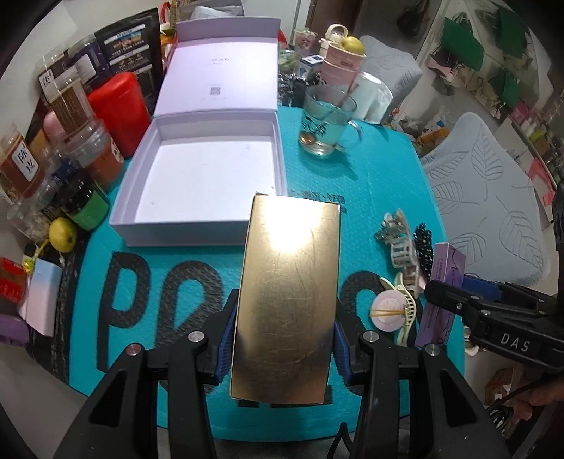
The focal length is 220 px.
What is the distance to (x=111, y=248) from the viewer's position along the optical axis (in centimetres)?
24.2

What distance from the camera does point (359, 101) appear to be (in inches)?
15.73

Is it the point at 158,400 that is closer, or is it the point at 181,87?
the point at 158,400

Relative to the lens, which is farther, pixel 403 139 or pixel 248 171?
pixel 403 139

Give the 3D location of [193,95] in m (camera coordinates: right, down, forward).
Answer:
(-0.154, -0.253, 0.297)

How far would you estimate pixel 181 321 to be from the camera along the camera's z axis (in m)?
0.221

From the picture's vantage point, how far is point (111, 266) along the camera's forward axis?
0.232 meters

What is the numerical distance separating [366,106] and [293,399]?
0.540 m

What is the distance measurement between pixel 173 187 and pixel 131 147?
14.3 cm

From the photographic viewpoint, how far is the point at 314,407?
0.631 ft

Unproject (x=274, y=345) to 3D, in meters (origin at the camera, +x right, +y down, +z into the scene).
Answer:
(-0.003, 0.047, 0.087)

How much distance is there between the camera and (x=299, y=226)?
0.330ft

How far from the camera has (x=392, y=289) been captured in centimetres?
25.8

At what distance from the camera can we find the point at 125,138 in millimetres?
278

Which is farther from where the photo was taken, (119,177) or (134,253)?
(119,177)

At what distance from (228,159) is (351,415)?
0.412 metres

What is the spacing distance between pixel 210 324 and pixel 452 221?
516 millimetres

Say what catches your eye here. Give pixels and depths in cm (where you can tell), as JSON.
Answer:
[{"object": "red canister", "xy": [118, 105], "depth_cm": 22.4}, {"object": "teal mat", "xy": [388, 183], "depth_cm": 36.3}, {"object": "glass mug", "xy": [326, 119]}, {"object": "open white box", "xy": [201, 172], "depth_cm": 31.3}, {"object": "purple box", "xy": [436, 323], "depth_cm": 13.4}, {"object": "grey chair", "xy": [494, 211]}]
